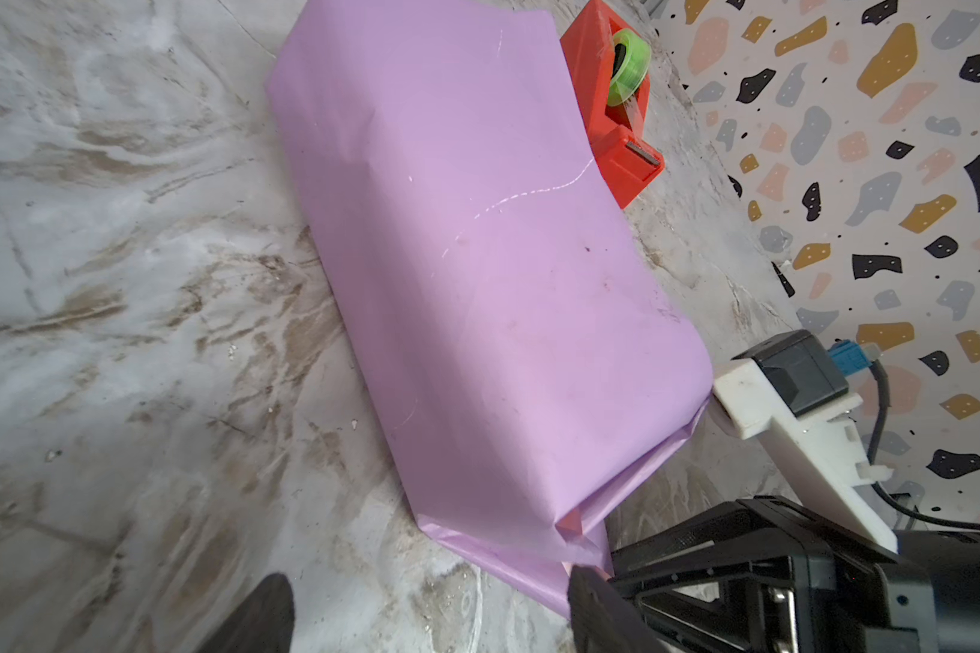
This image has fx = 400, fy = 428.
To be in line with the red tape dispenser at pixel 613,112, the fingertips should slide 0.137 m to the right.
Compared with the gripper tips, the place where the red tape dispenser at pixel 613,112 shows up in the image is higher.
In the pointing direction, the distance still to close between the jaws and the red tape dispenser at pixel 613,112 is 0.281 m.
